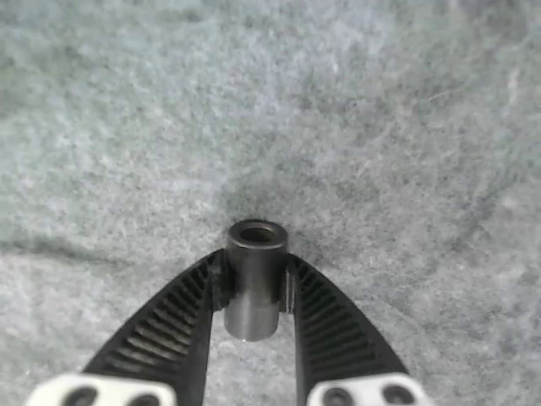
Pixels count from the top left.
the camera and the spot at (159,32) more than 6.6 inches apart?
nope
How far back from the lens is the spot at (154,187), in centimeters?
11.4 centimeters
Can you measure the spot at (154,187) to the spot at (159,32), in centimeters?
4.3 centimeters
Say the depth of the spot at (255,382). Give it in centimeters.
14.3 centimeters
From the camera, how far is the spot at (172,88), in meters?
0.103 meters
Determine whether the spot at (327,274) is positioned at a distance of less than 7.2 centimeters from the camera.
nope
